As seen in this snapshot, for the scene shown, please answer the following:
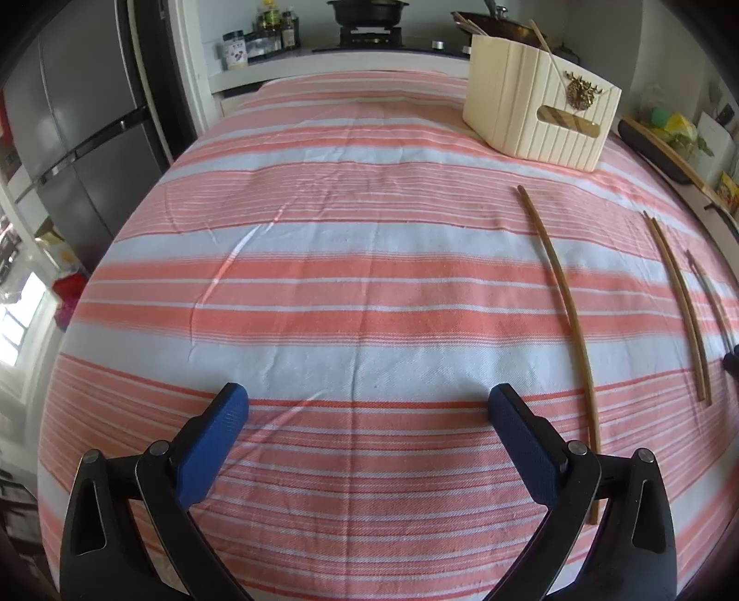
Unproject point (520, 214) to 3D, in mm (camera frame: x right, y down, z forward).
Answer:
(110, -66, 177)

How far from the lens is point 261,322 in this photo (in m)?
0.128

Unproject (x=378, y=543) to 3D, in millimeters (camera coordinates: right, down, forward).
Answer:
(4, 84, 75)

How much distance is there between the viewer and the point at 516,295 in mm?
137

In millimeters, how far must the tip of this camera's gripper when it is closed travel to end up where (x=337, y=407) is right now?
27

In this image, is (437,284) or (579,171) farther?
(579,171)

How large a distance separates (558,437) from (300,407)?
9.4 cm

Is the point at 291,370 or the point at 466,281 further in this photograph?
the point at 466,281

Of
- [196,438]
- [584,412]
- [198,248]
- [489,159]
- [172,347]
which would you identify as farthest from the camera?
[489,159]

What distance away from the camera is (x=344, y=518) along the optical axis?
81mm

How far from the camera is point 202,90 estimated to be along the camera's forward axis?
445 mm

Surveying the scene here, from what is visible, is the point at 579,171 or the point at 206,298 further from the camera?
the point at 579,171

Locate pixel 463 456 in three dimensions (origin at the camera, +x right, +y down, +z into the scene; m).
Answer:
(0.037, 0.057, 0.094)

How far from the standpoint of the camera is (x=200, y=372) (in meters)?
0.113

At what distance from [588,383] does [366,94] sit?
0.445 metres

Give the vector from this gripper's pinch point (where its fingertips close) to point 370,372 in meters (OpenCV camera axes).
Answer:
(0.002, -0.008, -0.016)

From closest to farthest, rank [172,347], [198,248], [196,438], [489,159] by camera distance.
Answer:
[196,438] < [172,347] < [198,248] < [489,159]

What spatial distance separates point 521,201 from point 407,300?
5.38 inches

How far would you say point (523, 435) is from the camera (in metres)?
0.075

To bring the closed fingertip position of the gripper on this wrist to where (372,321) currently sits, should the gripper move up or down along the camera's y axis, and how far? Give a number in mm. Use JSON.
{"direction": "up", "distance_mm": 28}

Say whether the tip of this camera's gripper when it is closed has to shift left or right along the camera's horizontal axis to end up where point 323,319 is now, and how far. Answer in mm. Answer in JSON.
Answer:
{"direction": "left", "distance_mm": 20}

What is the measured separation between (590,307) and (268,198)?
0.223 metres

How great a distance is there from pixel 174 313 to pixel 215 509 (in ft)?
0.334

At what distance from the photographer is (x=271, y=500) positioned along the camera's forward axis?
0.084 metres

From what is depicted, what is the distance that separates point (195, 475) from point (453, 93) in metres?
0.562

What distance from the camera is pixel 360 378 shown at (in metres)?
0.113

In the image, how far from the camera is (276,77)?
1.572 feet
